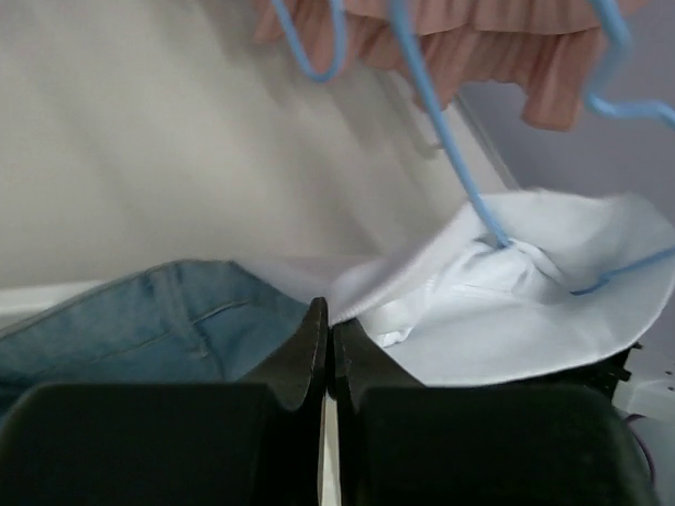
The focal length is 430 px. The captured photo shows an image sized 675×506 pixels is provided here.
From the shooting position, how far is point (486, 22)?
38.5cm

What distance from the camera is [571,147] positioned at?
2.249 ft

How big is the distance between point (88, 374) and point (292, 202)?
0.305 m

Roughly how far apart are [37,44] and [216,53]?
0.584 ft

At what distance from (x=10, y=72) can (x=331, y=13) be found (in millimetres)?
306

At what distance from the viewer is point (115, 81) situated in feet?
1.448

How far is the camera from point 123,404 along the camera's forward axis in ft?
0.108

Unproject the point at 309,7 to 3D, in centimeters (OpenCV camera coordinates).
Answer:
(-2.9, -25.3, 43.9)

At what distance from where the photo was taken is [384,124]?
608 mm

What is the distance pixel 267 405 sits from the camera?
0.036 metres

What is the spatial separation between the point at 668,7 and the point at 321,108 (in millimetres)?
448

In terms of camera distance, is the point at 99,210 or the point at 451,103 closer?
the point at 99,210

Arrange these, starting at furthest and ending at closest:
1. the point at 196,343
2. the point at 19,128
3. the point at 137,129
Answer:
the point at 137,129, the point at 19,128, the point at 196,343

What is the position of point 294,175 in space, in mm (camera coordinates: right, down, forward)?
(-52, -92, 510)

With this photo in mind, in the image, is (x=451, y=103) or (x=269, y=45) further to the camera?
(x=451, y=103)

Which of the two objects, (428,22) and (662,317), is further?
(662,317)

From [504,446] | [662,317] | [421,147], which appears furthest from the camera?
[662,317]

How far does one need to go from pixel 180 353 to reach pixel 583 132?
682mm

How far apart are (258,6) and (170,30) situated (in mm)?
108

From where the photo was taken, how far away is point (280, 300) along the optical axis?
0.768ft

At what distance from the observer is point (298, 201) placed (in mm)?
503

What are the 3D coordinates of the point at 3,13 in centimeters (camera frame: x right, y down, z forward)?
(-31.9, -22.9, 41.0)

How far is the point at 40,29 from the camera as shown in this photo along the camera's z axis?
0.421m
